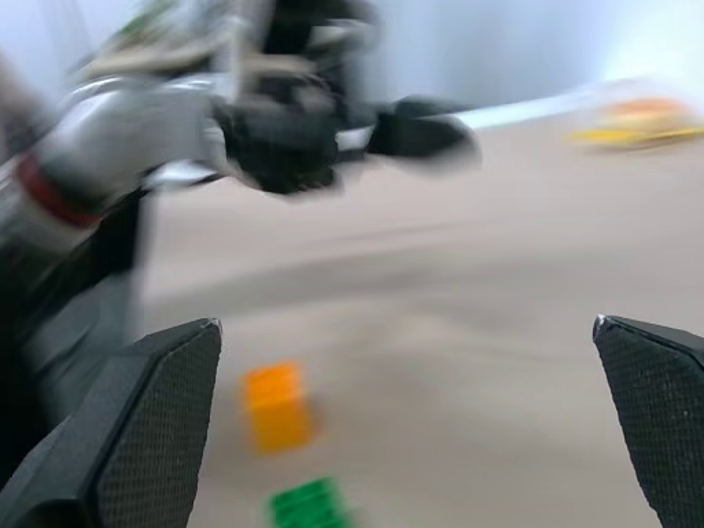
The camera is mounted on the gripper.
Tell me the distance between the yellow-orange cube located at <279, 408> and the spot at pixel <423, 151>. Answer: 6.7 inches.
Tell me the distance between the spot at pixel <146, 298> and the spot at pixel <54, 200>. Answer: 4.8 inches.
Tell me the distance between the spot at pixel <627, 418> and the spot at pixel <26, 468>. Answer: 3.5 inches.
Tell me the distance between the spot at pixel <428, 128> and the spot at pixel <276, 398>. Answer: 7.1 inches.
What is the depth value of the yellow-orange cube located at <279, 408>? Answer: 11.2 inches.
Please tell me the depth of the spot at pixel <26, 468> as seen from the camera. Answer: 2.3 inches.
How far is the spot at pixel <428, 128> from me, looking through this camera? Answer: 12.9 inches.
Farther one, the spot at pixel <627, 418> or the spot at pixel <146, 298>? Answer: The spot at pixel <146, 298>.
